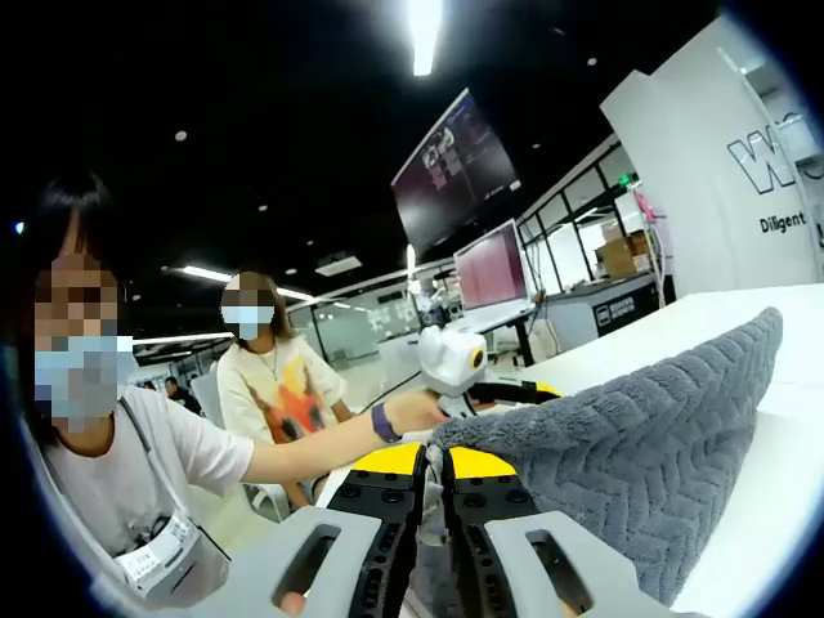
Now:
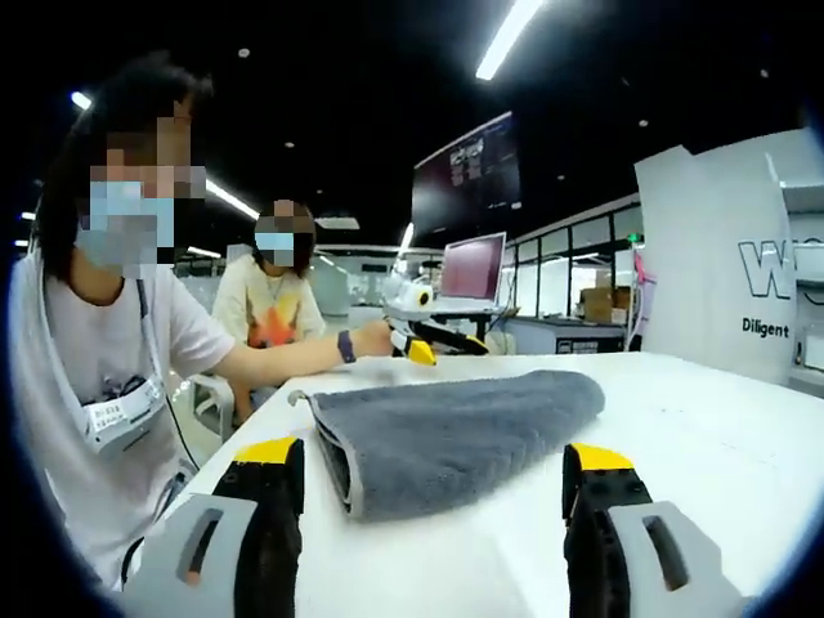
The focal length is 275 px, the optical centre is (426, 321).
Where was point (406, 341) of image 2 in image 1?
moved
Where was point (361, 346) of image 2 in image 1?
moved
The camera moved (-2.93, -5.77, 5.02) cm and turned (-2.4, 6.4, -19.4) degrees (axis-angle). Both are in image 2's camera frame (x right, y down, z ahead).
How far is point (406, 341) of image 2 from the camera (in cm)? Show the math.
Match in image 1: it moved, so can't triangulate
Estimated depth: about 48.1 cm
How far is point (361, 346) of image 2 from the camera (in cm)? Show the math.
Match in image 1: it moved, so can't triangulate
Estimated depth: about 51.6 cm
